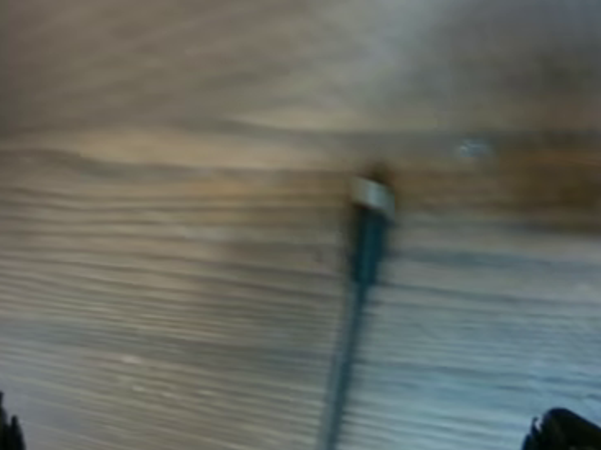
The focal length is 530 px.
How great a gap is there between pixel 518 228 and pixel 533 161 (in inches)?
0.65

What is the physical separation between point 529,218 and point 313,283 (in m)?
0.061

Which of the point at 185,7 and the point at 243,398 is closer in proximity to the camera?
the point at 185,7

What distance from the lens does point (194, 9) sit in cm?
14.7

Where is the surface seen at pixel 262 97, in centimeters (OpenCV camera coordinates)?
(-1.0, -3.5, 14.7)

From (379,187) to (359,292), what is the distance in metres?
0.031

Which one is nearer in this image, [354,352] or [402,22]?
[402,22]

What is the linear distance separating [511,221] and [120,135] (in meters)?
0.119

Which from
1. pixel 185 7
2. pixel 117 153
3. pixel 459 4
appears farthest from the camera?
pixel 117 153

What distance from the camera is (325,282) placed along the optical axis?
0.510 ft

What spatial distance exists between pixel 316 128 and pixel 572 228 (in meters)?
0.068

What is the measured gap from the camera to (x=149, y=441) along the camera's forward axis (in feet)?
0.671

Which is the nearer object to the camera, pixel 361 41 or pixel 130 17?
pixel 361 41

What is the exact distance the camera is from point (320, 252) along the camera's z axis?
153 mm

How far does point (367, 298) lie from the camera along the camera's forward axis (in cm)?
15.2

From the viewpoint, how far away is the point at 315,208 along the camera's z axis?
15.0 centimetres

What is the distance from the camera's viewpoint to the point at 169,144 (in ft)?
0.533

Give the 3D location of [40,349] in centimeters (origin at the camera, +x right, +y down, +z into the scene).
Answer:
(-10.7, 5.1, 21.4)

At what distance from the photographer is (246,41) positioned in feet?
0.474

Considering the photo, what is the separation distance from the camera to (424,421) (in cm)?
15.6

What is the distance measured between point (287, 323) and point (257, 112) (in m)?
0.064

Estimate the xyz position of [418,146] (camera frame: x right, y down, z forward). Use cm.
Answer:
(3.0, -2.0, 13.5)

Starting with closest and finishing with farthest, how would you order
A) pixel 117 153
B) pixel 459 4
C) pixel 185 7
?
pixel 459 4 < pixel 185 7 < pixel 117 153
